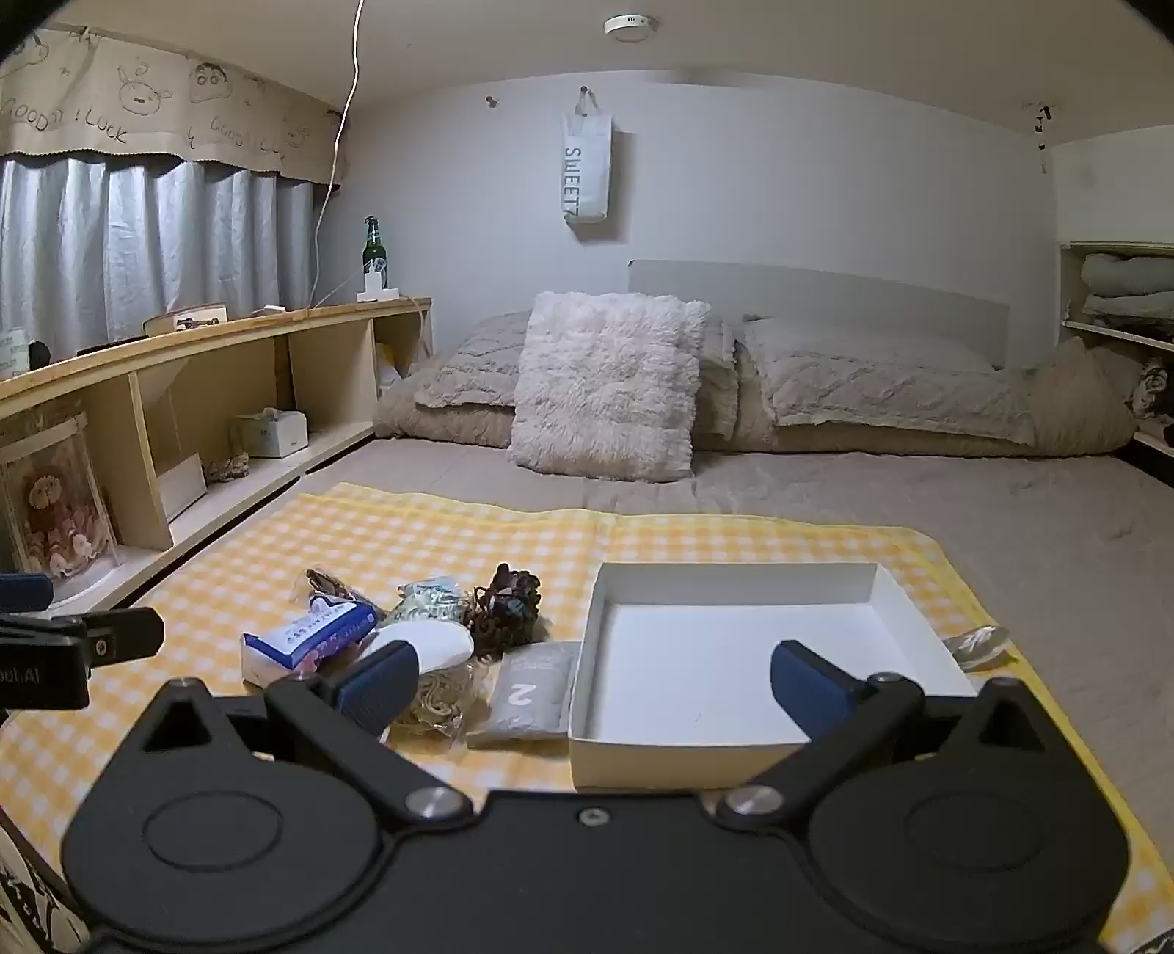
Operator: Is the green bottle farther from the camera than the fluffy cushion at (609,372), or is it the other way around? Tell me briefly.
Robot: The green bottle, I'd say.
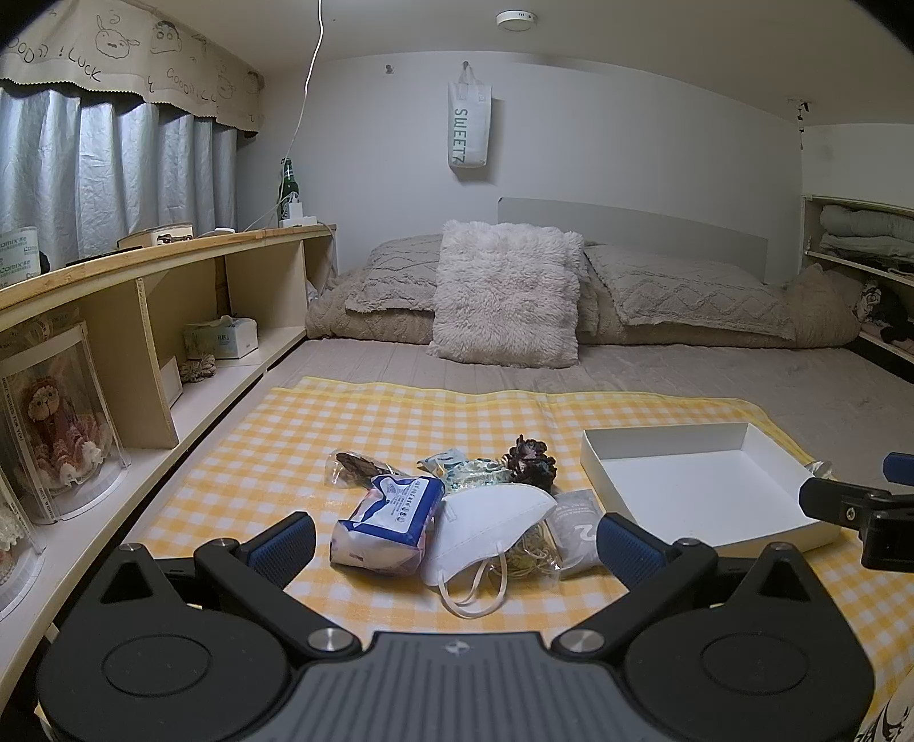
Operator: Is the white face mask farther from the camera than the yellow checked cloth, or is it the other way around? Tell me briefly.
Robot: The yellow checked cloth, I'd say.
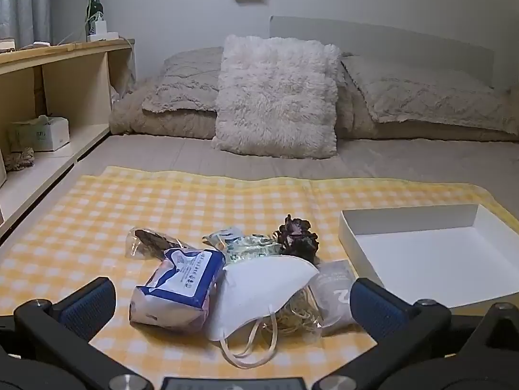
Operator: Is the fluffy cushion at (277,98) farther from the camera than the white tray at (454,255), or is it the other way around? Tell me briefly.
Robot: The fluffy cushion, I'd say.
